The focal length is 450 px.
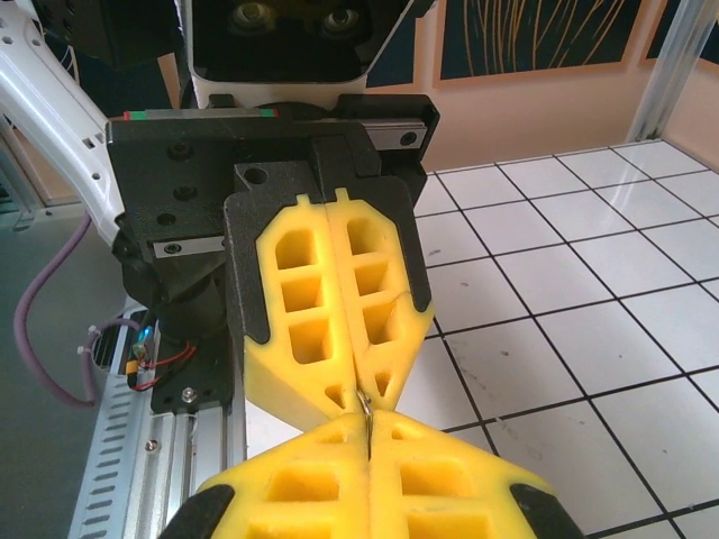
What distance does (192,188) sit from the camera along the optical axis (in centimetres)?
12.8

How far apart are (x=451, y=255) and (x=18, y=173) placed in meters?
0.593

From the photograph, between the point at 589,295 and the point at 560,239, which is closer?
the point at 589,295

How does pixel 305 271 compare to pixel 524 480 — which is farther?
pixel 305 271

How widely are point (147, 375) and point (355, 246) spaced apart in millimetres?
365

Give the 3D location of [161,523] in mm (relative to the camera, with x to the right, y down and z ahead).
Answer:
(-146, 184, 324)

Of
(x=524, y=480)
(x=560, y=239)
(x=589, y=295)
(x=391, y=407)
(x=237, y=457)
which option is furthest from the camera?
(x=560, y=239)

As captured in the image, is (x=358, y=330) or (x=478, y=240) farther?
(x=478, y=240)

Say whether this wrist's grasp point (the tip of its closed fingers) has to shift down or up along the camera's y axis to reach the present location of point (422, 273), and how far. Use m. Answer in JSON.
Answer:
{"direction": "up", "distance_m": 0.035}

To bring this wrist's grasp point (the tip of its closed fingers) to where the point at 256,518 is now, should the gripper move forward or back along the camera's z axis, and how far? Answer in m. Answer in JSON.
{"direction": "back", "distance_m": 0.035}

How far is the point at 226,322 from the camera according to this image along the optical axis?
1.470 ft

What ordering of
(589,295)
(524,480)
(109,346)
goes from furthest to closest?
1. (589,295)
2. (109,346)
3. (524,480)

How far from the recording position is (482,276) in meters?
0.509

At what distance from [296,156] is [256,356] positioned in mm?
60

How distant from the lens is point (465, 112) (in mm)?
710

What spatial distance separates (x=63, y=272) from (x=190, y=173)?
52.3cm

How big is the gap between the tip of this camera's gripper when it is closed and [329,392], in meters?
0.018

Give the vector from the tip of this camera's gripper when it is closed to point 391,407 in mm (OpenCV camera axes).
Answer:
(6, -1, 17)

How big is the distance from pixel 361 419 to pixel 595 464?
344 millimetres

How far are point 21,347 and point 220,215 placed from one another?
25.7 centimetres

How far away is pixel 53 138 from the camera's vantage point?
339 millimetres

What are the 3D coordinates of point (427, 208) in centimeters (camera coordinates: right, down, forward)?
(9.4, -9.1, 61.4)

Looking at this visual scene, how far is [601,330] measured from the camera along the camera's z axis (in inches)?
17.56

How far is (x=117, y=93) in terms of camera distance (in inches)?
23.32

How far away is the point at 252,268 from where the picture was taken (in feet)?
0.357

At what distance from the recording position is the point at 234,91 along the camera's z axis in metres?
0.129

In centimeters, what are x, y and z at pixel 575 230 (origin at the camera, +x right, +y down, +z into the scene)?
(27.8, -5.6, 56.6)
